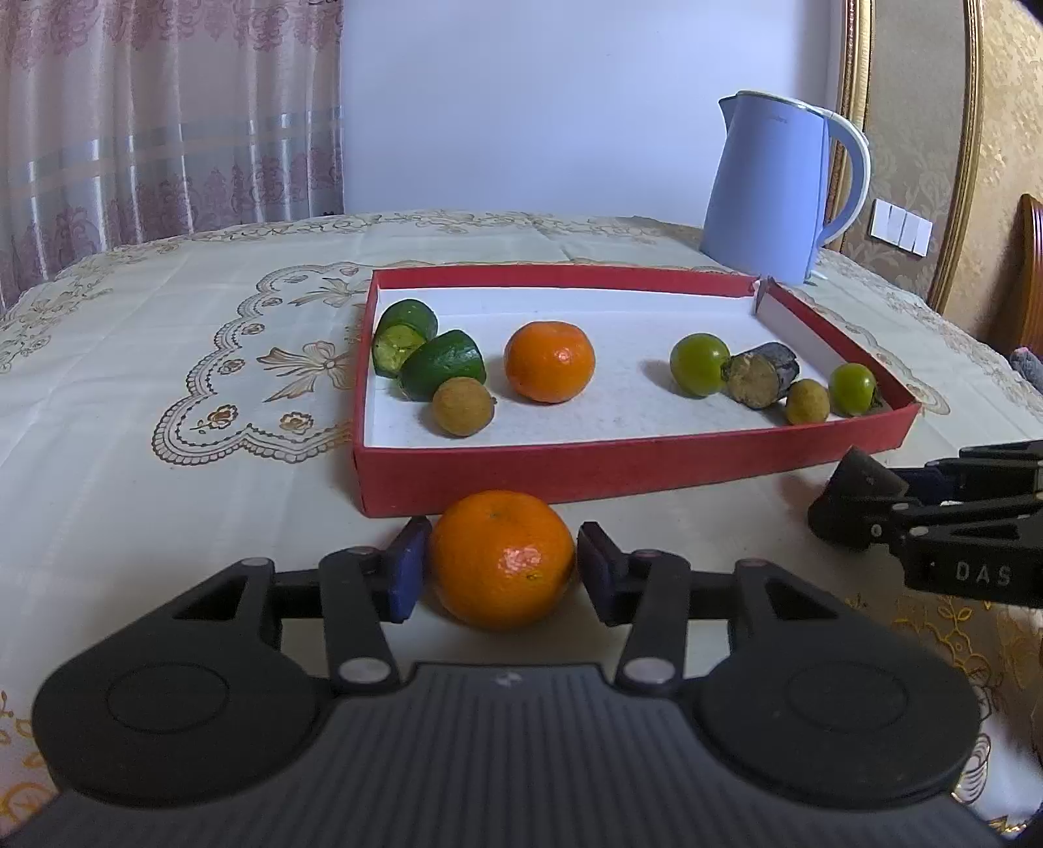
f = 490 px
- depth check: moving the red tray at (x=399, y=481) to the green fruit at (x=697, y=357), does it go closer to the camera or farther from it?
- farther
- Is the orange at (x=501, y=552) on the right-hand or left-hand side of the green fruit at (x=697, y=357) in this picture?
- left
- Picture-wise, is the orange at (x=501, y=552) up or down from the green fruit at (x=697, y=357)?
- down
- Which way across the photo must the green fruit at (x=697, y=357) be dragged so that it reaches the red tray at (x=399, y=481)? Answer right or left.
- left
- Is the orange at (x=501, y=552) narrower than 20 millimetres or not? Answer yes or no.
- no
